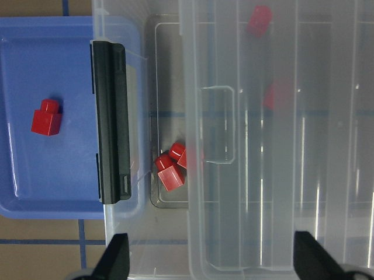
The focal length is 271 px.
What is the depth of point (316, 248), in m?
0.124
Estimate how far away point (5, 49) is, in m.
0.448
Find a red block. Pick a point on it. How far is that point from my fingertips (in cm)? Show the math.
Where the fingertips would meet: at (209, 238), depth ≈ 16.0 cm
Red block: at (47, 117), depth ≈ 44.6 cm
Ahead = object depth − fingertip depth = 44.6 − 16.0 = 28.6 cm
Right of the fingertips ≈ -24.5 cm
Down from the fingertips ≈ -9.6 cm
Total distance = √(ahead² + right² + down²) = √(28.6² + (-24.5)² + (-9.6)²) = 38.9 cm
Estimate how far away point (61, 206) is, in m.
0.479
